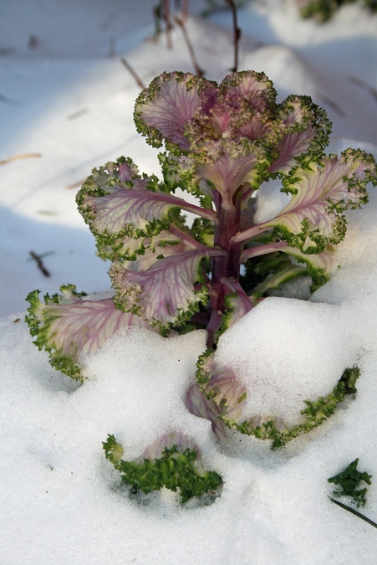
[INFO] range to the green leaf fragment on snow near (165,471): 66.3 centimetres
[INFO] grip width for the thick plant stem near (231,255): 2.0 centimetres
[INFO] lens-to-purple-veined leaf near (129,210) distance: 70.4 centimetres
